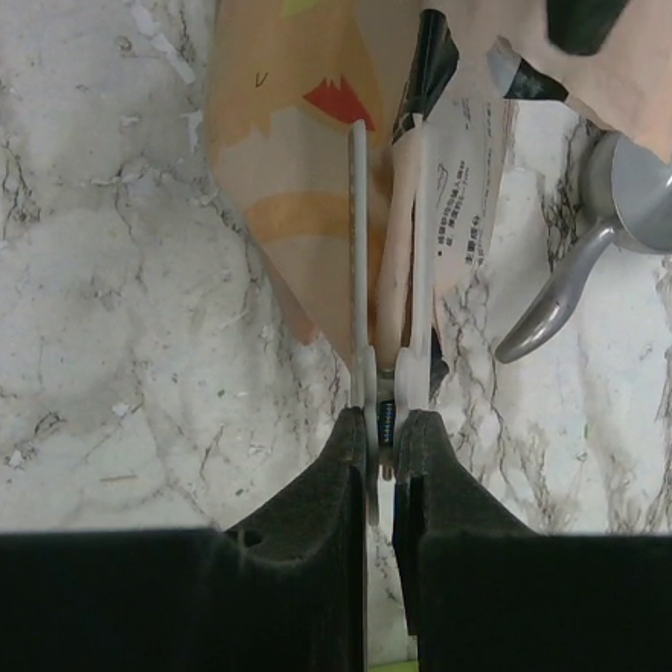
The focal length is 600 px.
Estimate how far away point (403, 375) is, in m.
0.14
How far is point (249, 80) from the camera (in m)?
0.18
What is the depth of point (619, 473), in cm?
39.3
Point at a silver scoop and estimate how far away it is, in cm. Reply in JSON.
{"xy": [649, 206], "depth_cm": 36.0}
